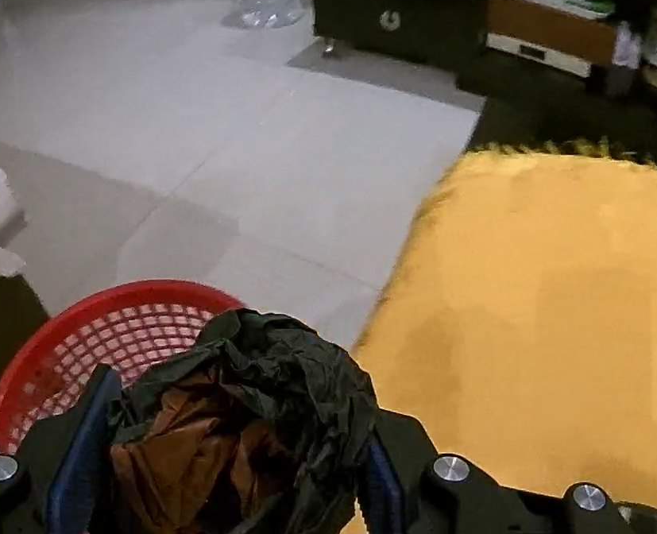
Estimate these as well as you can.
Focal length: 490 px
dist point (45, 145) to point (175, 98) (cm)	41.4
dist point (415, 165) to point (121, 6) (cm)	181.8
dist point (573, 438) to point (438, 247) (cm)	17.4
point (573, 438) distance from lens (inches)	10.5
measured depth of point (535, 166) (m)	0.432
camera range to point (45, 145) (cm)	123.0
